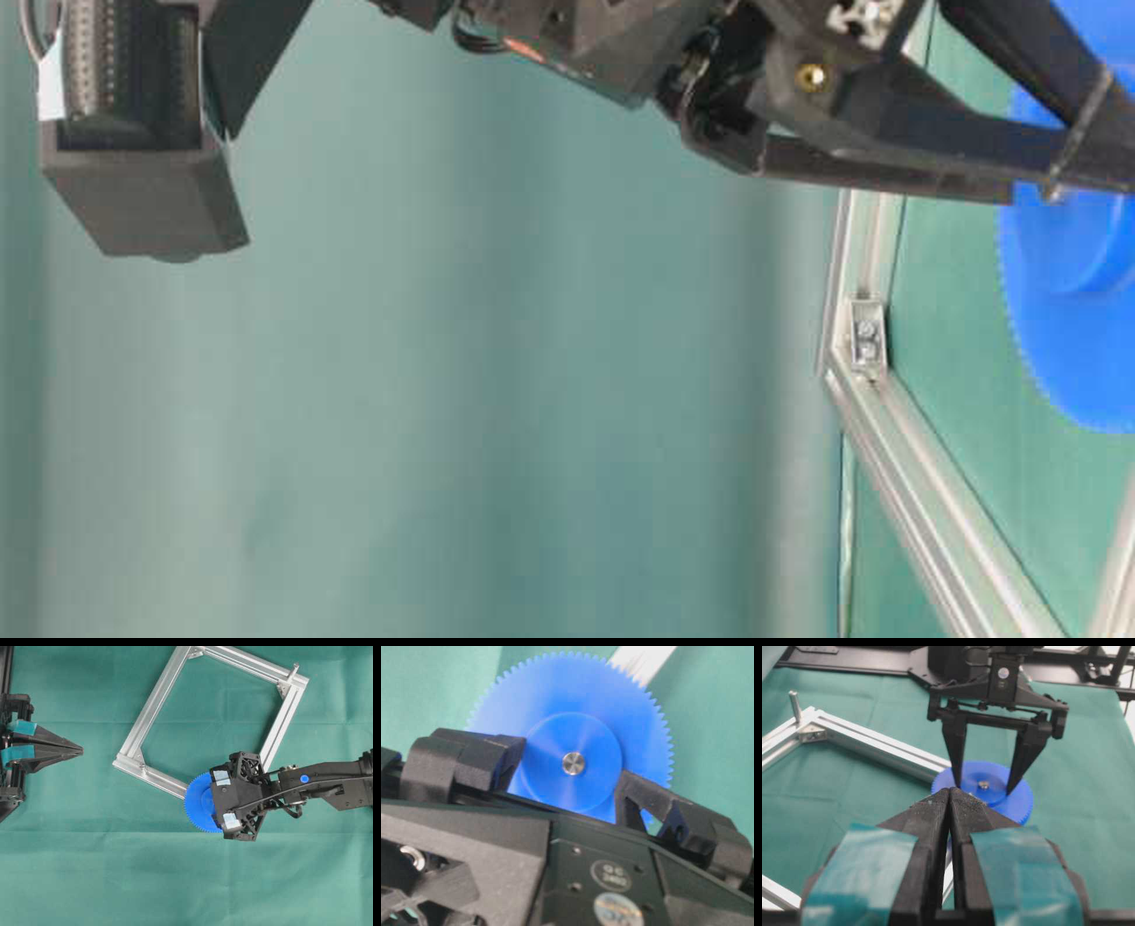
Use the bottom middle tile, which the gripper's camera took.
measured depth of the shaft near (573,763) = 18.3 centimeters
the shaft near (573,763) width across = 1.1 centimeters
